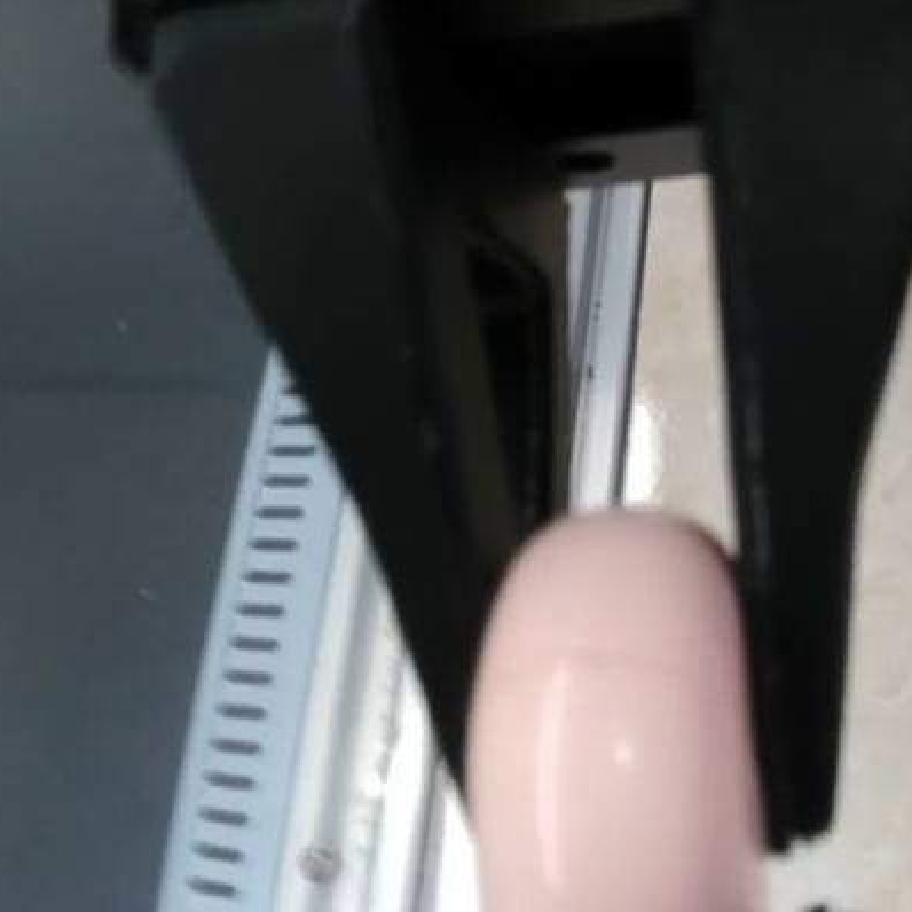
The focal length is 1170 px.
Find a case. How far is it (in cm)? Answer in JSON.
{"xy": [615, 732], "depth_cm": 8.0}
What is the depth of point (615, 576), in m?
0.087
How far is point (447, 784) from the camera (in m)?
0.319
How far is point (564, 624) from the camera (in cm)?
8.5
